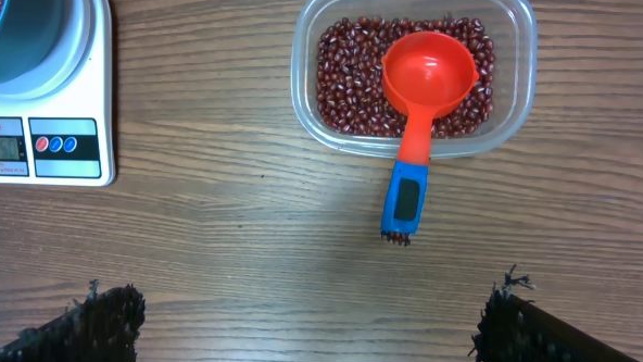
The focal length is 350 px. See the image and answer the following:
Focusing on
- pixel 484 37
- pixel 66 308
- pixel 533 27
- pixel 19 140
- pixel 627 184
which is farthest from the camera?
pixel 66 308

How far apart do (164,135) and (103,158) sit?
57 mm

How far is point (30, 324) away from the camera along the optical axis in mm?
349

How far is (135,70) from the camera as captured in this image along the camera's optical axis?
32.6cm

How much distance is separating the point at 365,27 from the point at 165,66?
18.7 centimetres

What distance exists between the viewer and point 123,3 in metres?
0.324

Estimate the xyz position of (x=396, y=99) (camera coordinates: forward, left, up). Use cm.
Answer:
(24.5, -5.2, 5.7)

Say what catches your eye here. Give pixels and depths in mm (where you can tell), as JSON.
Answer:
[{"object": "blue handle", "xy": [407, 196], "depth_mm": 222}, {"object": "red scoop", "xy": [427, 76], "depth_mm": 272}, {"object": "clear plastic tub", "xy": [519, 82]}]

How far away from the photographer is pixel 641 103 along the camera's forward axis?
28.9 cm

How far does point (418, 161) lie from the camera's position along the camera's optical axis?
8.94 inches

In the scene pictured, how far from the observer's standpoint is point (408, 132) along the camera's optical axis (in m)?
0.232

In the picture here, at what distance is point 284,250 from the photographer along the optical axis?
32.2cm

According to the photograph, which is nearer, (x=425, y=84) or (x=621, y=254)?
(x=425, y=84)

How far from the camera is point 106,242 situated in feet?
1.108

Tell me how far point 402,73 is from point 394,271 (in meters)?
0.168

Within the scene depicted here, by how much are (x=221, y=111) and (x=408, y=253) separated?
212 millimetres

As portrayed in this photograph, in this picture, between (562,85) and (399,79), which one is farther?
(562,85)

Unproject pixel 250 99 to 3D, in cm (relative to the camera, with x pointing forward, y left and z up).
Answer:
(31.8, 6.4, 7.4)
